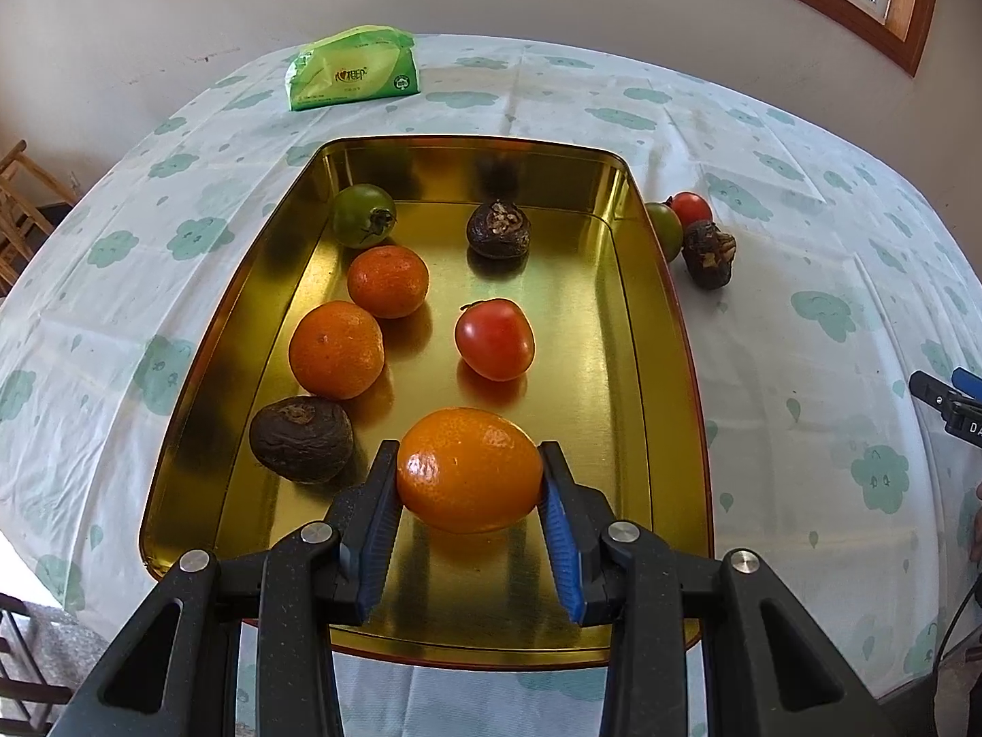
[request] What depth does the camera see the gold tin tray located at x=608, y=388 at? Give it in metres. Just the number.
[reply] 0.183
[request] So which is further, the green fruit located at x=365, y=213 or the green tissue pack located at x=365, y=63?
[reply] green tissue pack
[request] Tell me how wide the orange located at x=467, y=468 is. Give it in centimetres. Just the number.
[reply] 3.7
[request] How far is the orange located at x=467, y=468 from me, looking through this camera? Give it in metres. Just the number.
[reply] 0.097
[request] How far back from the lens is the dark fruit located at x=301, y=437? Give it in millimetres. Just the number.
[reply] 135
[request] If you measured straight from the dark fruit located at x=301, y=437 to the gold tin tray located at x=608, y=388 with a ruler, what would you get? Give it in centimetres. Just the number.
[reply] 13.1
